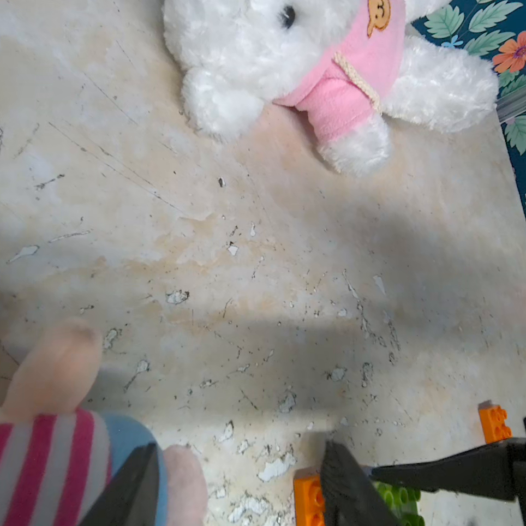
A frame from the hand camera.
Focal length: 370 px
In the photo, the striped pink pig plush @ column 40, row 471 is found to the left of the gripper.
